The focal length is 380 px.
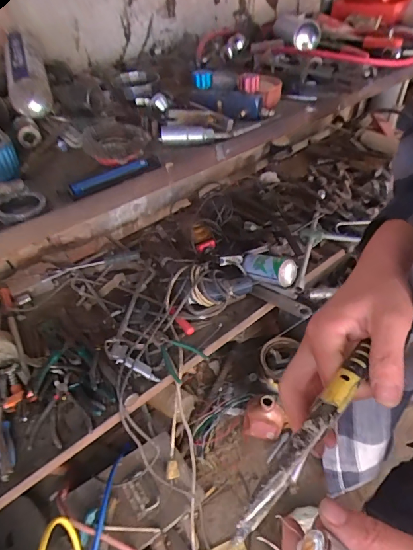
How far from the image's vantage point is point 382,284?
0.917 ft

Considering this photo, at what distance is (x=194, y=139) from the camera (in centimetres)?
56.1

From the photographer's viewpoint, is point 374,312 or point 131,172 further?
point 131,172

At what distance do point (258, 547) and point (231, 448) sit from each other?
249 mm

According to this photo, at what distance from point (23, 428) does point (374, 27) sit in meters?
1.312

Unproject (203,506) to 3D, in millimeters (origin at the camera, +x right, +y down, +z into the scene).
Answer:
(-8, 621, 1036)

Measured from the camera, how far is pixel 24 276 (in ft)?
3.032

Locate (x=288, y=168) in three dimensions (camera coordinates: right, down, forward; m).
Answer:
(0.296, -0.385, 1.387)

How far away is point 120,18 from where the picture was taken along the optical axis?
0.693 meters

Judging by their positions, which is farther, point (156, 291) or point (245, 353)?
point (245, 353)

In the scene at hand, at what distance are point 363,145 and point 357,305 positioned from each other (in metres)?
1.297

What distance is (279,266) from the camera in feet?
3.013

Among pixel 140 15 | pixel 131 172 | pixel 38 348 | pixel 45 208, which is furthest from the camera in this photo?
pixel 38 348

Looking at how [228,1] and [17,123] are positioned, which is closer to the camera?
[17,123]

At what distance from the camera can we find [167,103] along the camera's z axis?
1.932ft

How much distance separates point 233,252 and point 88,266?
36.6cm

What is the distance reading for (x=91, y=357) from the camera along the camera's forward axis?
2.597 ft

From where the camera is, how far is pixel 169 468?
0.965m

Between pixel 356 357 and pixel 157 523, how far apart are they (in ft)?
2.850

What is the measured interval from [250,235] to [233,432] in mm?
606

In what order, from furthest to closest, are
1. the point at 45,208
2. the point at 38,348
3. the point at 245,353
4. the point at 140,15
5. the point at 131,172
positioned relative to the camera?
the point at 245,353 > the point at 38,348 > the point at 140,15 > the point at 131,172 > the point at 45,208

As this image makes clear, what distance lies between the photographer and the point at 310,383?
0.958 feet

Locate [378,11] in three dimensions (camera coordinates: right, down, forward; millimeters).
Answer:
(471, -723, 1045)
